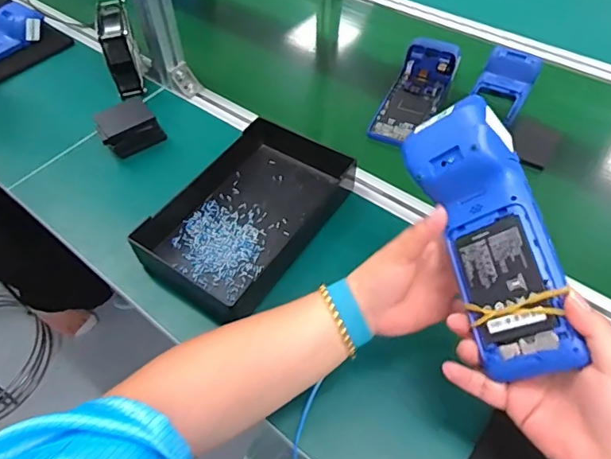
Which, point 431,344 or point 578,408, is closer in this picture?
point 578,408

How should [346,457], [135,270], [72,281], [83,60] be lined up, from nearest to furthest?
[346,457]
[135,270]
[83,60]
[72,281]

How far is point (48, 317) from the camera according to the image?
49.68 inches

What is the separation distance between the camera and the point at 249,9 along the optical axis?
1.527 meters

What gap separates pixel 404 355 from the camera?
53.1cm

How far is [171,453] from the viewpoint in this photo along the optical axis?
0.378 metres

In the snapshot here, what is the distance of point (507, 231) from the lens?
40.4 cm

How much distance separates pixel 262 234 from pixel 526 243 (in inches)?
12.47

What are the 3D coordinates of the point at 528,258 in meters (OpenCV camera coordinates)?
(0.171, 0.022, 0.392)

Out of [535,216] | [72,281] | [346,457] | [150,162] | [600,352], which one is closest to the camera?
[600,352]

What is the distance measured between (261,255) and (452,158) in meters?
0.266

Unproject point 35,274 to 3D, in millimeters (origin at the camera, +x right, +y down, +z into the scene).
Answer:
(-625, 105, 1121)

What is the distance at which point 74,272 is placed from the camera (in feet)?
3.940

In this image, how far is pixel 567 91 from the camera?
83.3cm

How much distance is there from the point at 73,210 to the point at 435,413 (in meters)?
0.508

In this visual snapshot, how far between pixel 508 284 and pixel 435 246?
77 mm

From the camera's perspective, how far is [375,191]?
70.0cm

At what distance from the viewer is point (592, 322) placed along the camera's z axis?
356 millimetres

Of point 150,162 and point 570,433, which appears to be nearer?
point 570,433

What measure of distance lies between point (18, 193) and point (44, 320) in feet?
2.306

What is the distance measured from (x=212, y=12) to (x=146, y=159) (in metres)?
0.905

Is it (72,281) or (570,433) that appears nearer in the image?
(570,433)

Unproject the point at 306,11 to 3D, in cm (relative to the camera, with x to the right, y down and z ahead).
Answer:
(0.2, -73.0, 163.4)
